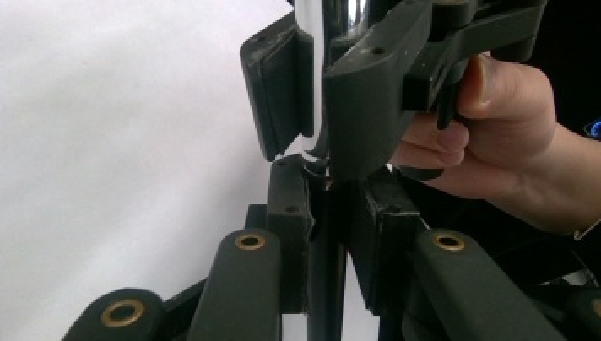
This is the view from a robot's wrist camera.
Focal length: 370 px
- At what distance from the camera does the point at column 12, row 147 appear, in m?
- 0.146m, roughly.
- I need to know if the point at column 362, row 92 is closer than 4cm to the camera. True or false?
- false
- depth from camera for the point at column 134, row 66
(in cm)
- Close to 21.8cm.
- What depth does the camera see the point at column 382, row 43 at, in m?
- The camera is 0.080m from the point at column 382, row 43.
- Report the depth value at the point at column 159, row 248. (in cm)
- I'd estimate 16.3cm.
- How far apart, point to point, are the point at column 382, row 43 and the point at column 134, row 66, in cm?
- Somewhere around 18.5cm.
